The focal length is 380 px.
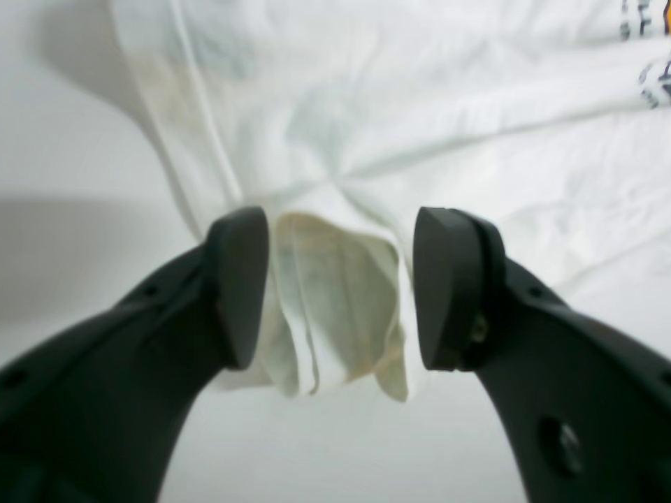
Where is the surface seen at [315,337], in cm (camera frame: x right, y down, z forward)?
(-1.1, 4.9, 21.5)

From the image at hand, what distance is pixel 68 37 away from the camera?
0.176 metres

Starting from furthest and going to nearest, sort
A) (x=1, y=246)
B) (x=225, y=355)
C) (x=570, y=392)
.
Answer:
(x=1, y=246), (x=225, y=355), (x=570, y=392)

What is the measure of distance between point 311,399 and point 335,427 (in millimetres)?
26

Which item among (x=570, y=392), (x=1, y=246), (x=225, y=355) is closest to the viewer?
(x=570, y=392)

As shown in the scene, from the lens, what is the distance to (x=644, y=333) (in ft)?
0.888

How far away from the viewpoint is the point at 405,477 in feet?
0.838

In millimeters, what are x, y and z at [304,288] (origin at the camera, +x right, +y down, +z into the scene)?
(-17, 21, 210)

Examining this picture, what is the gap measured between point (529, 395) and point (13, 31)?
0.794 ft

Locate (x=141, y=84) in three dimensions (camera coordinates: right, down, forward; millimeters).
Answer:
(-92, -79, 184)

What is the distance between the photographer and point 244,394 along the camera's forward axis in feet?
0.735

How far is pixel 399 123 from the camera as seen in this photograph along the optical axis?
0.208 m

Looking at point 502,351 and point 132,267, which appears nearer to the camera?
point 502,351

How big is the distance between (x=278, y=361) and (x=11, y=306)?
0.136 metres

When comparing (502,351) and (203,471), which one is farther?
(203,471)

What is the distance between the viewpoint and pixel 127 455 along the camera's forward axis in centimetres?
6.8

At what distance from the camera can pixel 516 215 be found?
0.775ft

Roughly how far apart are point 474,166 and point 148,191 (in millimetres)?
182

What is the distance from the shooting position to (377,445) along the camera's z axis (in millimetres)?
247

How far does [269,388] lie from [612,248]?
0.807 feet

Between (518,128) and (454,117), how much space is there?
4.3 cm

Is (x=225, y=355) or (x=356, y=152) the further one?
(x=356, y=152)

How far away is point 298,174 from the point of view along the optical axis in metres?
0.201
